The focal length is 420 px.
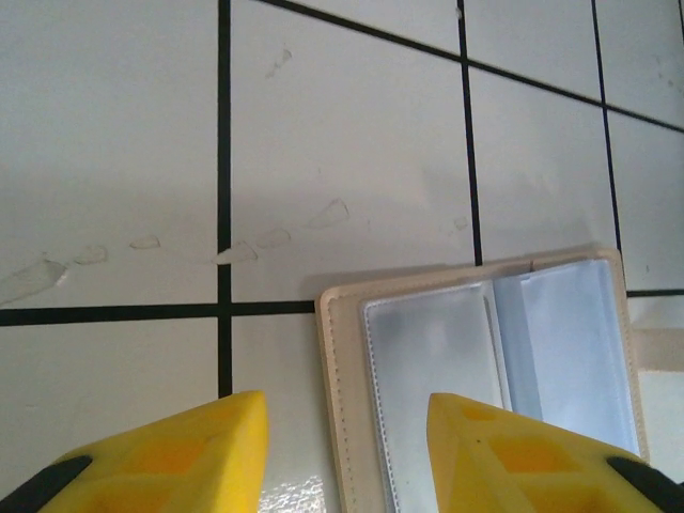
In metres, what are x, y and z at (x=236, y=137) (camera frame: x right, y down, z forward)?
(-0.031, -0.036, 0.126)

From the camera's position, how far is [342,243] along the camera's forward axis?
0.14 meters

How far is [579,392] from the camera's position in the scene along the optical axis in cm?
17.5

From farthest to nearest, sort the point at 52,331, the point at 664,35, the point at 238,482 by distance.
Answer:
the point at 664,35
the point at 52,331
the point at 238,482

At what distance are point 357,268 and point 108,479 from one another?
0.312ft

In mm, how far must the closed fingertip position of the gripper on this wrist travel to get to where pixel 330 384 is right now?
37

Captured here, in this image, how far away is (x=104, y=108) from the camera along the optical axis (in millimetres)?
110

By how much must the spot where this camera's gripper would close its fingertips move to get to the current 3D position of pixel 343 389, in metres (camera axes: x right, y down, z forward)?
(0.000, 0.007, 0.039)

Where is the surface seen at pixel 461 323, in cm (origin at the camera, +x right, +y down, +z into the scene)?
(4.5, 2.4, 15.8)

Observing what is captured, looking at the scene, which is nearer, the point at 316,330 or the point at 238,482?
the point at 238,482

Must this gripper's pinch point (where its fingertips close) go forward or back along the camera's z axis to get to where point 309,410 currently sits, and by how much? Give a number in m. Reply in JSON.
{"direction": "forward", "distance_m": 0.034}

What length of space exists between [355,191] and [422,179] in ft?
0.10

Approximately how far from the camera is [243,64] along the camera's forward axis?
5.11 inches

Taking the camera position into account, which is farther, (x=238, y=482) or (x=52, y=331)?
(x=52, y=331)

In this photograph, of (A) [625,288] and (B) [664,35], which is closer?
(A) [625,288]

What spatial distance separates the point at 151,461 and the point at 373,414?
0.08 m

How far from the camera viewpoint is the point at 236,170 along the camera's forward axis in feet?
0.41

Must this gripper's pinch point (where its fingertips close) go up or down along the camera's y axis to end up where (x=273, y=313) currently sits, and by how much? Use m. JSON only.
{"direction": "up", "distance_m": 0.018}

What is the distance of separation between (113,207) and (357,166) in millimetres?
77

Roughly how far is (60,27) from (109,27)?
0.038 feet

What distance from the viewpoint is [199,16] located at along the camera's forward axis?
12.5cm

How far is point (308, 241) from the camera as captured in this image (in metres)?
0.13

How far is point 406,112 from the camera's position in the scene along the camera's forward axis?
15.8 cm

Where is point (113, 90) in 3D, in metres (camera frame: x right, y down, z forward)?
(-0.060, -0.045, 0.112)

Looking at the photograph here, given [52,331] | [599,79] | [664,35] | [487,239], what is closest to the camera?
[52,331]

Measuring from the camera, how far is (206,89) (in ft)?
0.41

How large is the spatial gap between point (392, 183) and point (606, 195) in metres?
0.13
